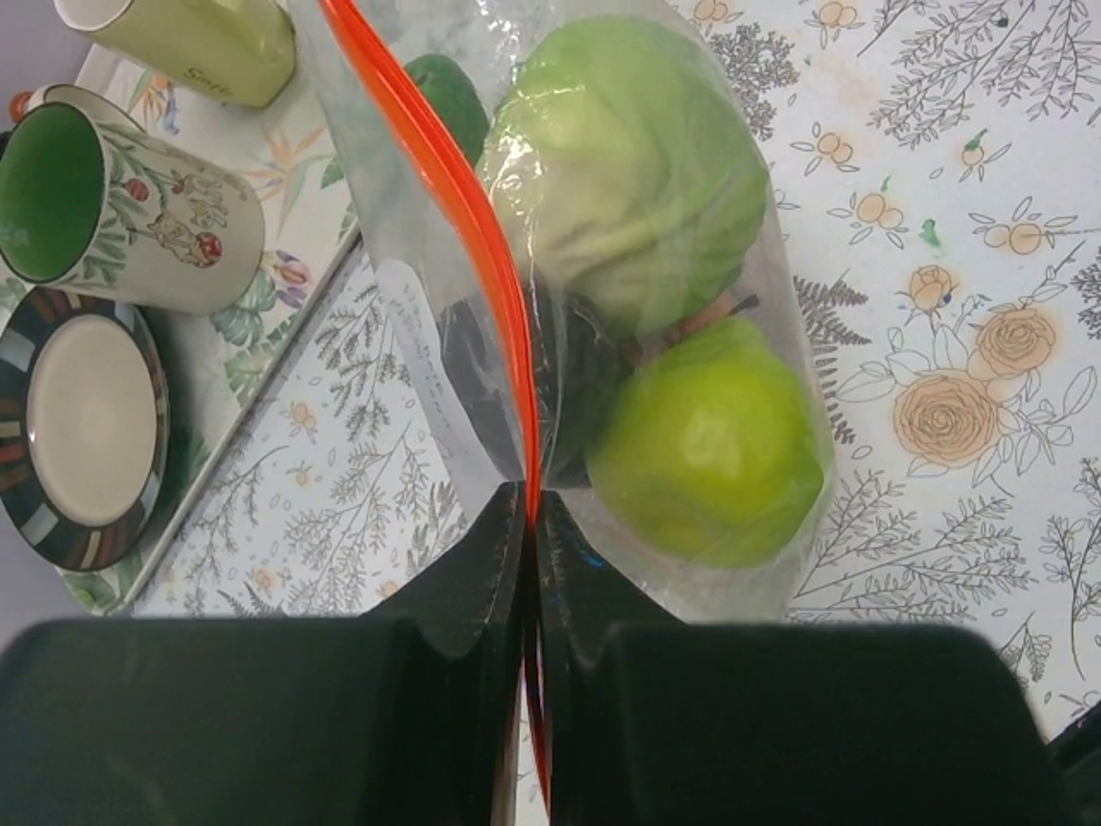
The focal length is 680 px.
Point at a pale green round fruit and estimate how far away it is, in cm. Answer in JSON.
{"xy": [709, 456], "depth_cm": 18.4}
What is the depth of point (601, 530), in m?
0.183
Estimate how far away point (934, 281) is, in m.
0.290
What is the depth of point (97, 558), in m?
0.488
